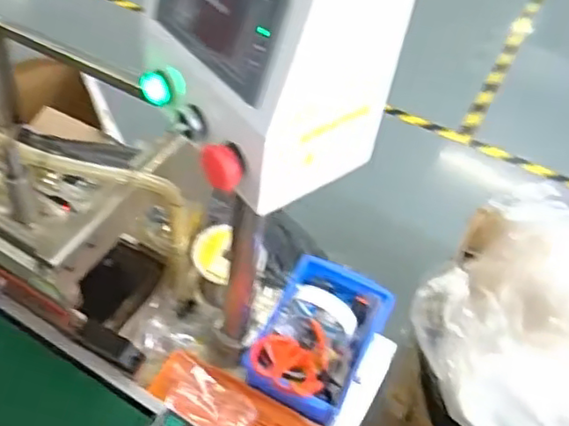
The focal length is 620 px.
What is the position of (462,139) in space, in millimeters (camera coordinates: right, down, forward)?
(582, -247, 2132)

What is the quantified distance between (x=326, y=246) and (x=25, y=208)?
1652mm

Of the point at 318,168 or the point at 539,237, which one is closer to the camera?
the point at 318,168

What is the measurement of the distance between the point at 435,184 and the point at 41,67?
131.1 centimetres

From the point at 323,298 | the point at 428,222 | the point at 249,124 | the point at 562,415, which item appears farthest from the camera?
the point at 428,222

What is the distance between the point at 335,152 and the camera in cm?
51.3

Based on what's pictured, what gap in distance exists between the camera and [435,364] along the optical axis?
103.8 cm

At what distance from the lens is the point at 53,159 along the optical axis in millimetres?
624

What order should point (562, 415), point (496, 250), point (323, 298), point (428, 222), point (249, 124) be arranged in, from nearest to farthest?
point (249, 124) → point (323, 298) → point (562, 415) → point (496, 250) → point (428, 222)

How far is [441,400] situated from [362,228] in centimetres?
123.2

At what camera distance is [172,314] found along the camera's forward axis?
0.868 meters

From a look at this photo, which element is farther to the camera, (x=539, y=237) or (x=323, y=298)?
(x=539, y=237)

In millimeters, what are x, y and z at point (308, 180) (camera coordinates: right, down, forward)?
(18, -27, 512)

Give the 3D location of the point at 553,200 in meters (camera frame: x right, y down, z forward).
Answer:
(0.499, -0.025, 1.231)

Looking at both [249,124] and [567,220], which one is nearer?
[249,124]

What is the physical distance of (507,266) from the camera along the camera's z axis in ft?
3.547

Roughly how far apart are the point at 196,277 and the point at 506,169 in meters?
1.432

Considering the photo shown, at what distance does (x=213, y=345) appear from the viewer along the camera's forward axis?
826 mm

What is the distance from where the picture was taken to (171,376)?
2.649ft

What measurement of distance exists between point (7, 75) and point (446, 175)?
1530 millimetres

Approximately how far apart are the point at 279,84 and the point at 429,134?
184.1 centimetres

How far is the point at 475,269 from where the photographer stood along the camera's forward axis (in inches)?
45.47

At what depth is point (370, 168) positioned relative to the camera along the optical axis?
2207 millimetres
